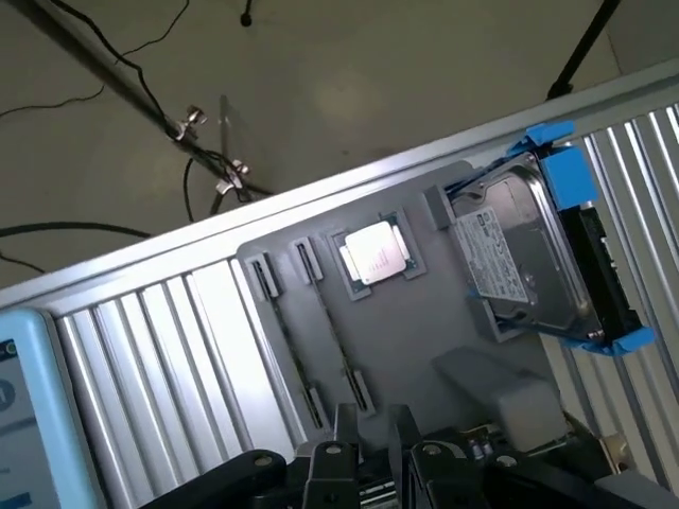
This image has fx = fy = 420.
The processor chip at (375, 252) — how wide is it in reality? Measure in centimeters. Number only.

5.0

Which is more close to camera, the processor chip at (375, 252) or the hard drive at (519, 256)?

hard drive

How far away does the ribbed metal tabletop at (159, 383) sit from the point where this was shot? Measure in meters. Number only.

0.338

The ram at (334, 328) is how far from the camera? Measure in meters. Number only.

0.337

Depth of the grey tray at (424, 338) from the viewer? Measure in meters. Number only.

0.341

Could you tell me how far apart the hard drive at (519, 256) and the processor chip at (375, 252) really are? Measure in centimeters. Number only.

11.7

